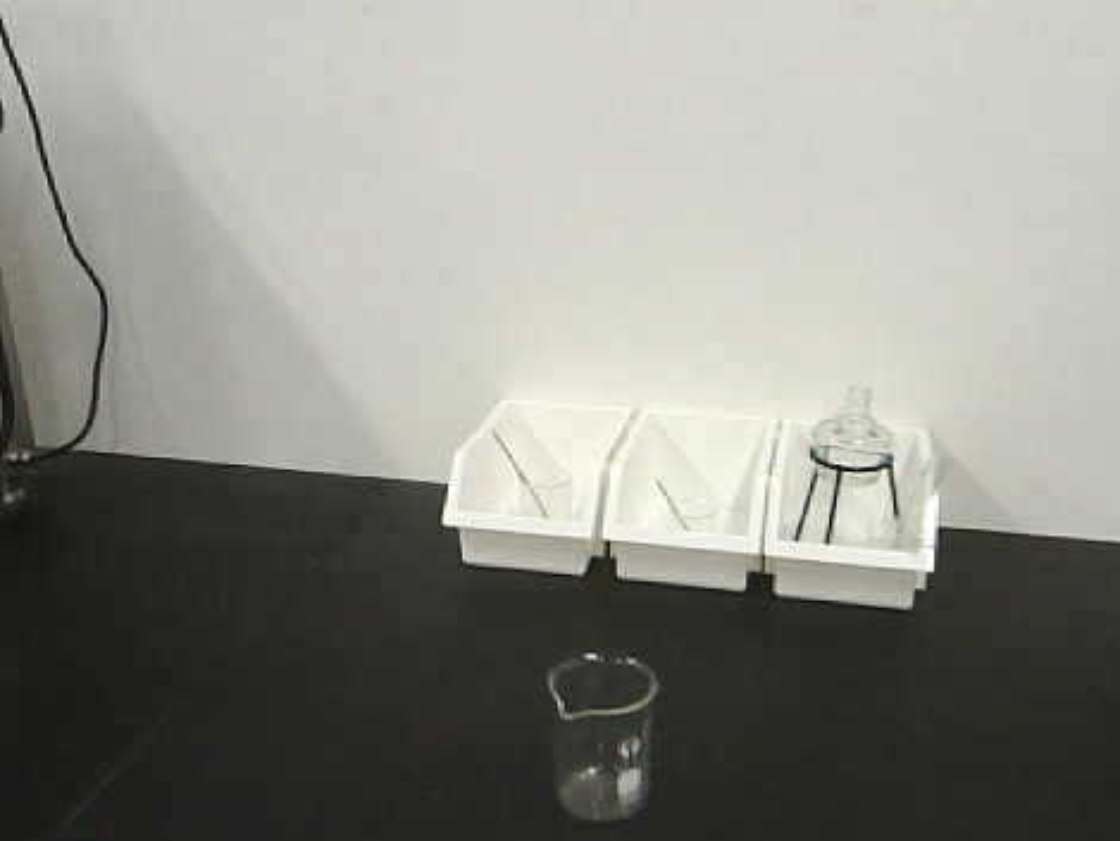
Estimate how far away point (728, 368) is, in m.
1.272
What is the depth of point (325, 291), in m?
1.346
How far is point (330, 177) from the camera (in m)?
1.297
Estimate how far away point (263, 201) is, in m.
1.329
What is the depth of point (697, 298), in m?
1.252
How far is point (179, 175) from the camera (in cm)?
134.3
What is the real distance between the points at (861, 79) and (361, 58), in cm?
51.7
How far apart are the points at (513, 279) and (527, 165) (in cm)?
12.1
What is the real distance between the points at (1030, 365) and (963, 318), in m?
0.086
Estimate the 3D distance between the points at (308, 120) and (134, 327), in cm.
35.0
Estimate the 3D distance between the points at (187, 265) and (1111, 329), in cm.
102.4
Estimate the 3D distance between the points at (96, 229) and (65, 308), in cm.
11.5
